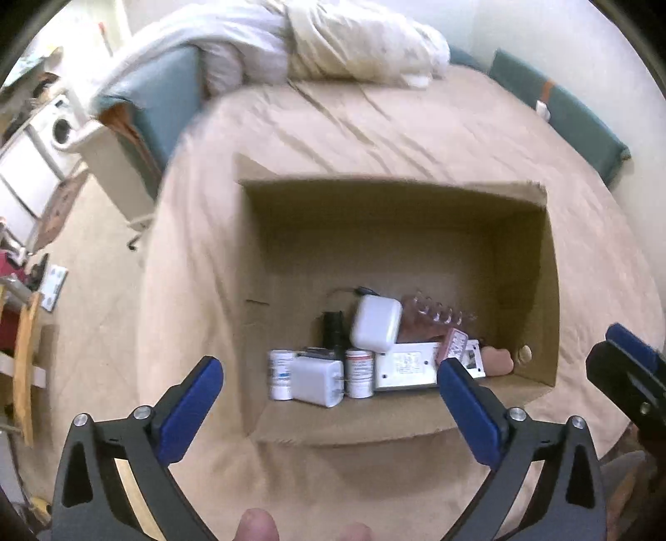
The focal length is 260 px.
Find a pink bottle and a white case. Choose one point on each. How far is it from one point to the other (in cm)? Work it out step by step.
Pink bottle: at (455, 346), depth ≈ 23.3 cm
White case: at (376, 323), depth ≈ 23.6 cm
Offset across the image ≈ 8.8 cm
Depth offset = 23.6 - 23.3 = 0.3 cm
Total distance = √(offset across the image² + depth offset²) = √(8.8² + 0.3²) = 8.8 cm
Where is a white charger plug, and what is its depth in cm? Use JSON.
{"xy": [317, 382], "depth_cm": 21.6}
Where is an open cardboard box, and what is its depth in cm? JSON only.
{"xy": [520, 250], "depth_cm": 22.5}
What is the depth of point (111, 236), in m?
0.911
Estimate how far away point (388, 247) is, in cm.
27.2
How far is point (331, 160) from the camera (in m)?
0.427
